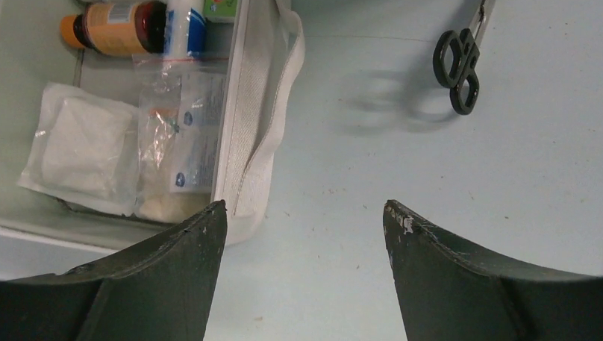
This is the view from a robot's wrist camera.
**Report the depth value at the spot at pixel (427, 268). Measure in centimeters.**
Maybe 9.6 centimeters.

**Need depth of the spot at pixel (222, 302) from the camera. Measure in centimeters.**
26.9 centimeters.

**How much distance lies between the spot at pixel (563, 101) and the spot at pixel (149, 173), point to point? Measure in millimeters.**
The distance is about 313 millimeters.

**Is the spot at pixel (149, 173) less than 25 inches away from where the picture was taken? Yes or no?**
yes

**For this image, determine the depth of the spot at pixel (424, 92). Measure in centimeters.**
The camera is 24.3 centimeters from the spot at pixel (424, 92).

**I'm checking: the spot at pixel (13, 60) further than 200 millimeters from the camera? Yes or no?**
yes

